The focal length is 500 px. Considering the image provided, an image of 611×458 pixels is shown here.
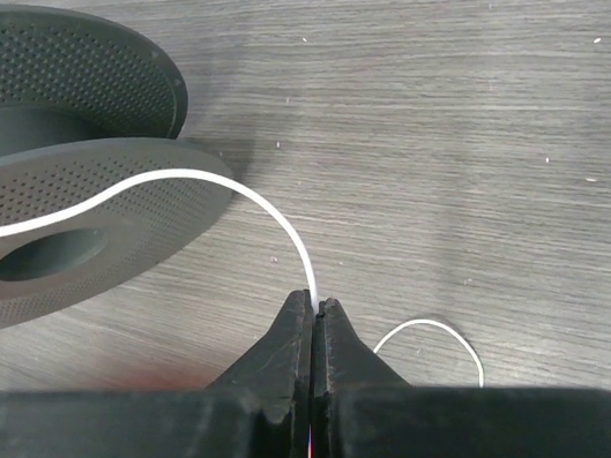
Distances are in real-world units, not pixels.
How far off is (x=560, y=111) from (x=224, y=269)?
0.711ft

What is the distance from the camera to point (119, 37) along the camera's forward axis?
0.229 m

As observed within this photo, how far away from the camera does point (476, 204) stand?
0.256 m

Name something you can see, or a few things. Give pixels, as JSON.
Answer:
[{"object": "cable", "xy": [187, 174]}]

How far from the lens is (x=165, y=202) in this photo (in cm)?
25.6

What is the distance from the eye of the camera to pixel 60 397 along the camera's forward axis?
0.115 ft

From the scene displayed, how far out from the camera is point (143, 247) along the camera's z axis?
11.48 inches

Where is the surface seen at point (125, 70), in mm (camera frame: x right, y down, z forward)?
(-87, -76, 247)

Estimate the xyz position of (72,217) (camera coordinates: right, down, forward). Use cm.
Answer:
(-10.0, -0.5, 21.8)

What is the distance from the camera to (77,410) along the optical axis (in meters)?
0.034

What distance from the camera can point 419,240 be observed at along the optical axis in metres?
0.270

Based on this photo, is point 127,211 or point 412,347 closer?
point 127,211

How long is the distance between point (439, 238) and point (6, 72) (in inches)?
8.42

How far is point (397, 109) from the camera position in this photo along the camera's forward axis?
0.274 metres

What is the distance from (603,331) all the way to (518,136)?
0.338 feet

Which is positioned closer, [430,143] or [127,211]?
[127,211]

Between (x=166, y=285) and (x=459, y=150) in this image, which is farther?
(x=166, y=285)

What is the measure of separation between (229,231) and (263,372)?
0.805 feet
